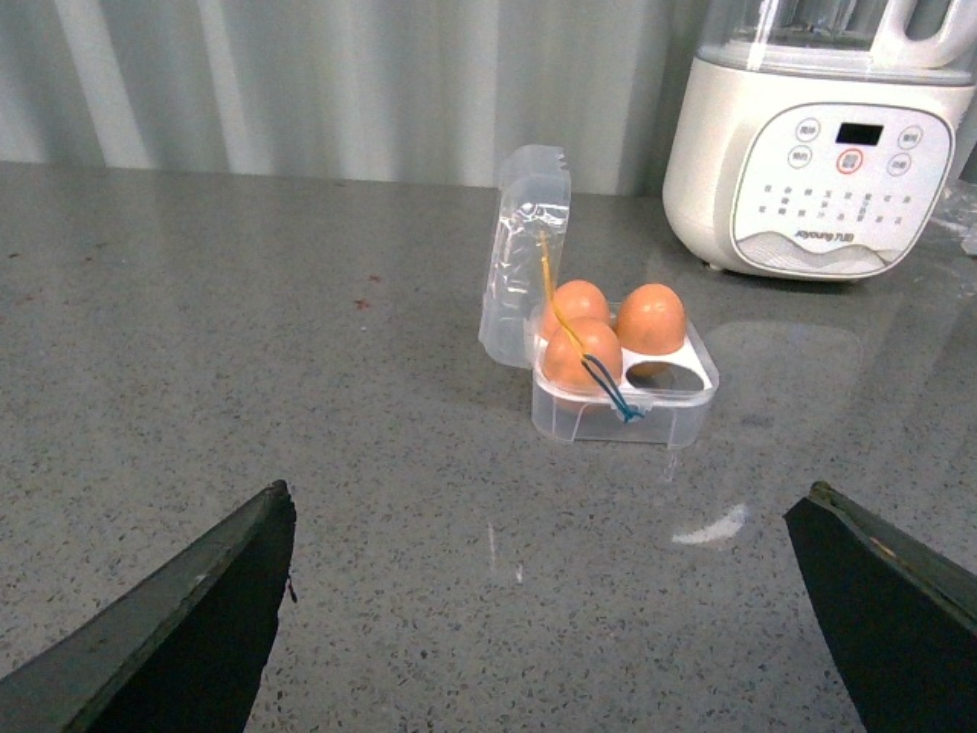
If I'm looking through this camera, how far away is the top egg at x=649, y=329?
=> 13.7 in
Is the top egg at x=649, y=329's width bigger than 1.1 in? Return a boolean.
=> True
